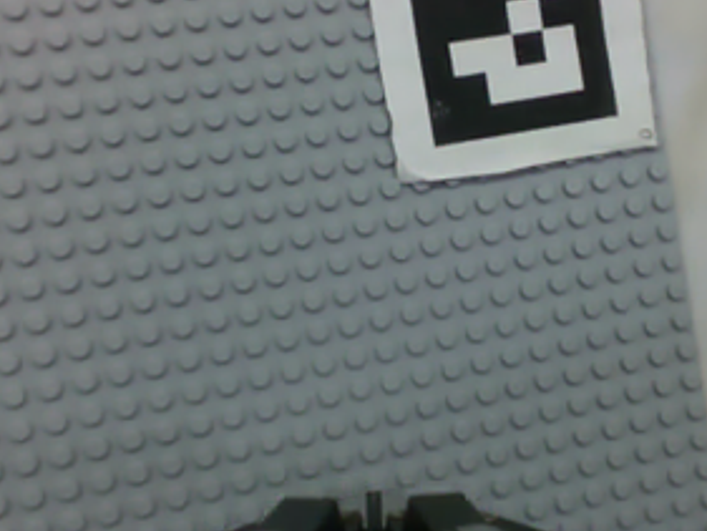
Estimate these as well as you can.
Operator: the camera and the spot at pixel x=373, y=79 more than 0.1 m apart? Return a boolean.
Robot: true
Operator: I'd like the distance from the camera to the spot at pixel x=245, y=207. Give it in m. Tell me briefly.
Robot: Around 0.277 m.
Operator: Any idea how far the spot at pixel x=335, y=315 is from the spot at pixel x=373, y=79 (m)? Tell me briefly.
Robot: Roughly 0.060 m.
